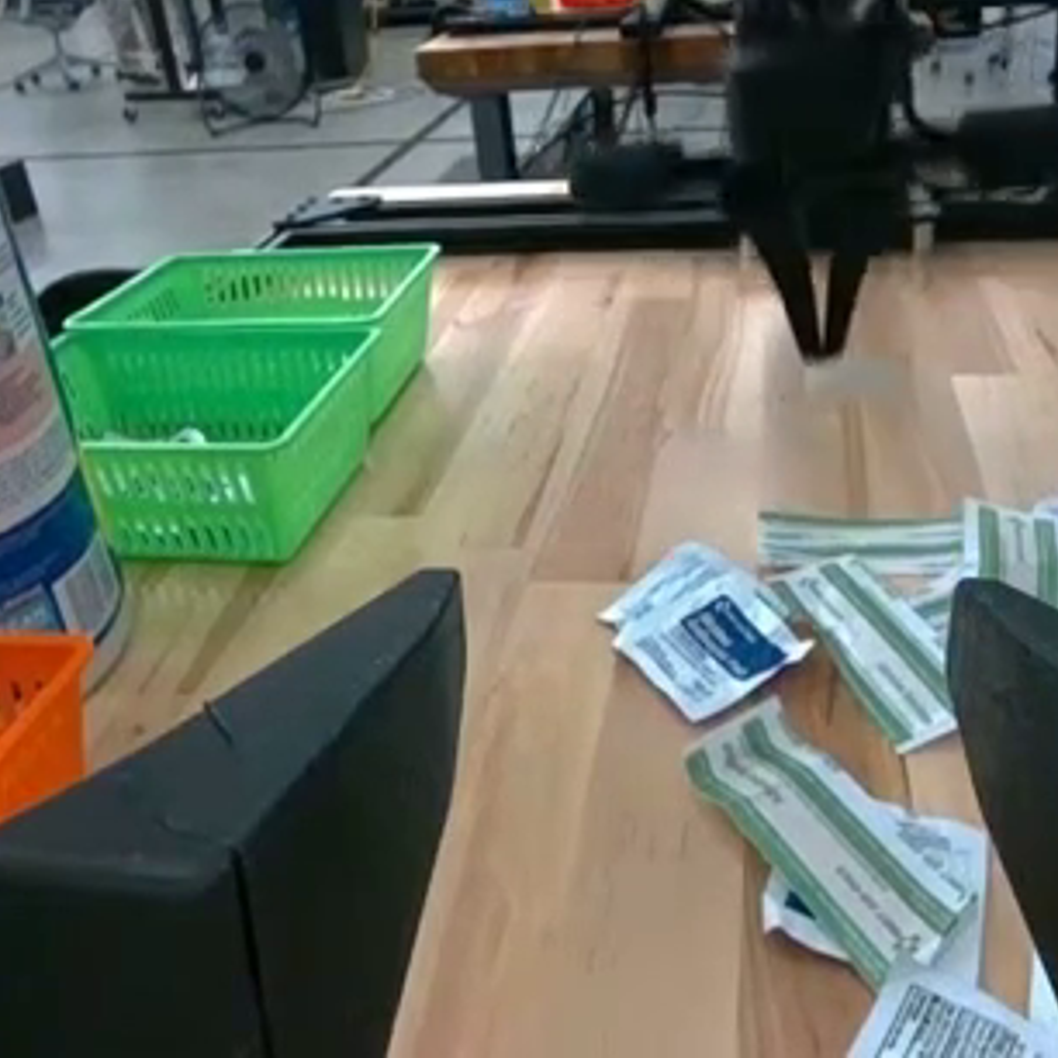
Since the green-and-white strip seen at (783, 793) won't move, the green bin seen at (223, 406) must go to the right in the image to meet it.
the green bin seen at (223, 406) is the destination; in depth from the camera, the green-and-white strip goes farther
Vertical direction in the photo, the green bin seen at (223, 406) to the green-and-white strip: down.
